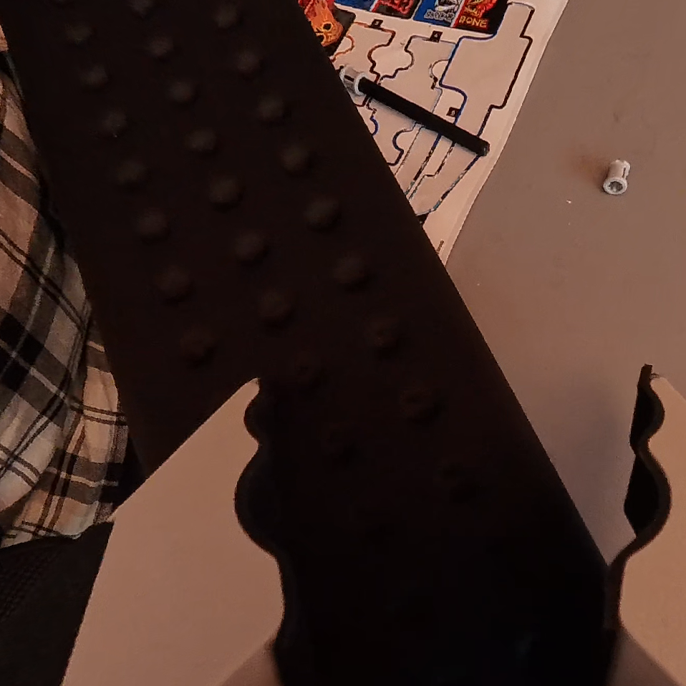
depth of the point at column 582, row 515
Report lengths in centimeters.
The depth is 14.2 centimeters.
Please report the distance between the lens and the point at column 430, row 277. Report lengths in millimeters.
Close to 165 millimeters.
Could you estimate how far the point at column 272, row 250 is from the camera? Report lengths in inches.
Looks like 7.0 inches.
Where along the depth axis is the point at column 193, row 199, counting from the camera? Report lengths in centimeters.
Depth: 19.2 centimeters.
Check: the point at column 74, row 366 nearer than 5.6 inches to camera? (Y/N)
N
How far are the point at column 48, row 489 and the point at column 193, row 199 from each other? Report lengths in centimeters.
roughly 20.1 centimeters
